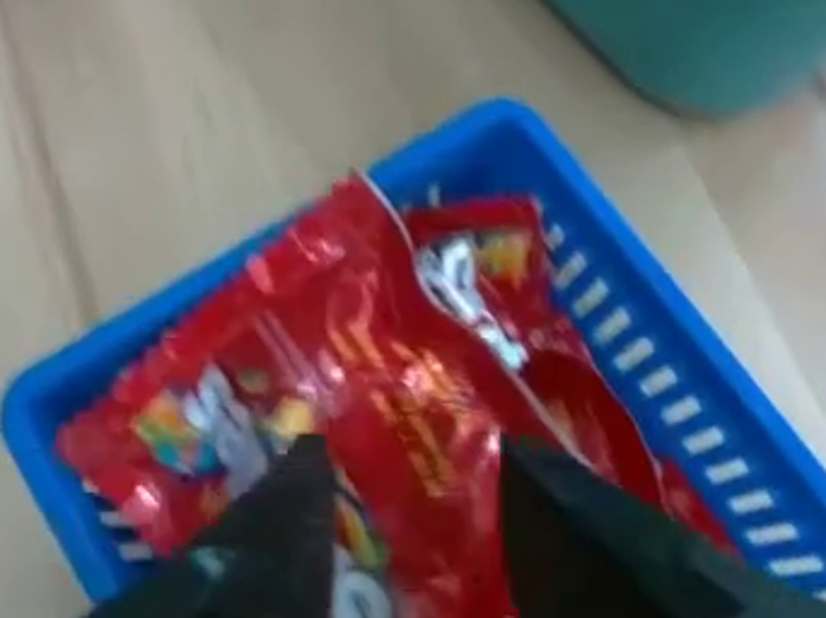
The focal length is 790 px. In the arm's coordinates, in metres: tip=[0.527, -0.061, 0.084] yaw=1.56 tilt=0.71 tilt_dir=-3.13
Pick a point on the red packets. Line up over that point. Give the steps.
Red packets: pixel (414, 435)
Going straight down, the gripper lands at: (429, 492)
Offset right in the picture ≈ -0.002 m
Offset up in the picture ≈ 0.009 m
Picture right, in the arm's axes = (cos(yaw), sin(yaw)) = (cos(1.56), sin(1.56)) = (0.011, 1.000)
Picture up, in the arm's axes = (-sin(yaw), cos(yaw)) = (-1.000, 0.011)
Move = offset right × picture right + offset up × picture up = -0.002 × (0.011, 1.000) + 0.009 × (-1.000, 0.011) = (-0.009, -0.002) m
New position = tip + move = (0.527, -0.061) + (-0.009, -0.002) = (0.518, -0.063) m
Length of the move = √((-0.009)² + (-0.002)²) = 0.009 m
Lined up before moving (within 0.02 m)? 0.009 < 0.02, so yes
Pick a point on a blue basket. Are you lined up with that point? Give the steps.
Blue basket: pixel (740, 481)
Going straight down, the gripper lands at: (429, 492)
Offset right in the picture ≈ 0.060 m
Offset up in the picture ≈ 0.006 m
Picture right, in the arm's axes = (cos(yaw), sin(yaw)) = (cos(1.56), sin(1.56)) = (0.011, 1.000)
Picture up, in the arm's axes = (-sin(yaw), cos(yaw)) = (-1.000, 0.011)
Move = offset right × picture right + offset up × picture up = 0.060 × (0.011, 1.000) + 0.006 × (-1.000, 0.011) = (-0.005, 0.060) m
New position = tip + move = (0.527, -0.061) + (-0.005, 0.060) = (0.522, -0.001) m
Length of the move = √((-0.005)² + 0.060²) = 0.060 m
Lined up (within 0.02 m)? 0.060 ≥ 0.02, so no
